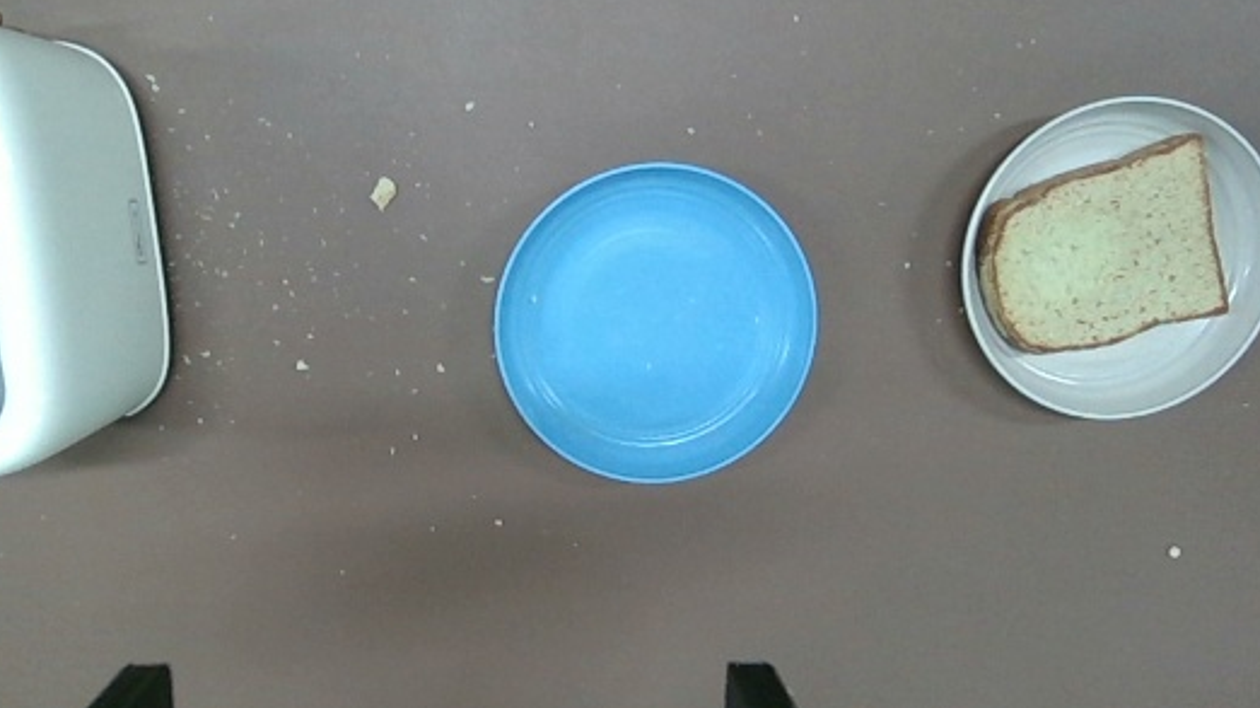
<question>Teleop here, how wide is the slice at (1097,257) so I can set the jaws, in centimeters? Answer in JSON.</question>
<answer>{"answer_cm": 14.4}</answer>
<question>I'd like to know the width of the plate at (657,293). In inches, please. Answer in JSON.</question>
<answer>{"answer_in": 7.7}</answer>
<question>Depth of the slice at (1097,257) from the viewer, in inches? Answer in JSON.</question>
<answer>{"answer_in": 22.5}</answer>
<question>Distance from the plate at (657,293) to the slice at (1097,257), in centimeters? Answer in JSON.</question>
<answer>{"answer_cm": 27.0}</answer>
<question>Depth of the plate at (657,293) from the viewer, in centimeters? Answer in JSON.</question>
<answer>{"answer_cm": 58.8}</answer>
